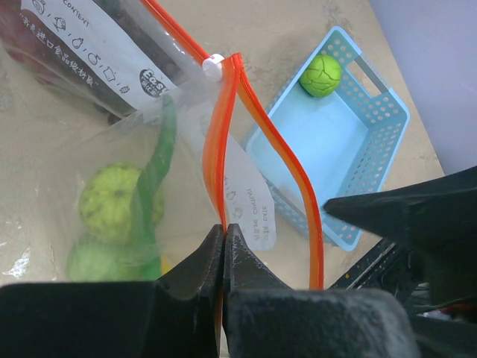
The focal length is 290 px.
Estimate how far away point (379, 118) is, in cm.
53.5
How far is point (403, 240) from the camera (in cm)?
19.0
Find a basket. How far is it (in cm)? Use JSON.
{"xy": [345, 134], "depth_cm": 53.7}
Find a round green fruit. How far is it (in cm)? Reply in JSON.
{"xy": [320, 78], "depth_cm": 46.3}
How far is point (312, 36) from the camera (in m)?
0.546
